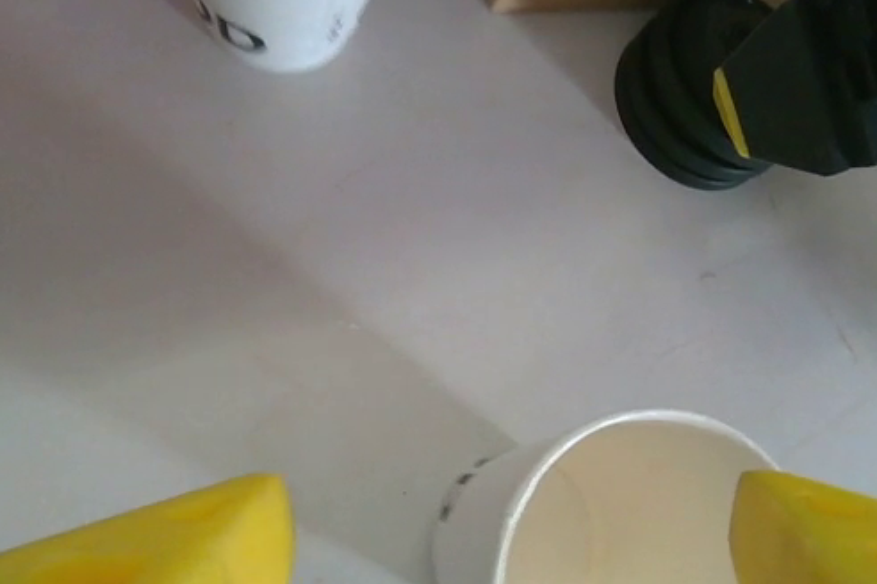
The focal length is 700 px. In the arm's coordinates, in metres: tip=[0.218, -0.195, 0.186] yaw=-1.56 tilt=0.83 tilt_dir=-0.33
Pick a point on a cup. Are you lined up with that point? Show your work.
Cup: at (615, 552)
Where the gripper would land, going straight down: (346, 490)
Gap right in the image ≈ 0.103 m
Gap up in the image ≈ -0.024 m
Image right, in the arm's axes = (cos(yaw), sin(yaw)) = (cos(-1.56), sin(-1.56)) = (0.011, -1.000)
Image up, in the arm's axes = (-sin(yaw), cos(yaw)) = (1.000, 0.011)
Move = gap right × image right + gap up × image up = 0.103 × (0.011, -1.000) + (-0.024) × (1.000, 0.011) = (-0.023, -0.103) m
New position = tip + move = (0.218, -0.195) + (-0.023, -0.103) = (0.195, -0.298) m
Distance to move = √((-0.023)² + (-0.103)²) = 0.106 m
Lined up (within 0.02 m)? 0.106 ≥ 0.02, so no
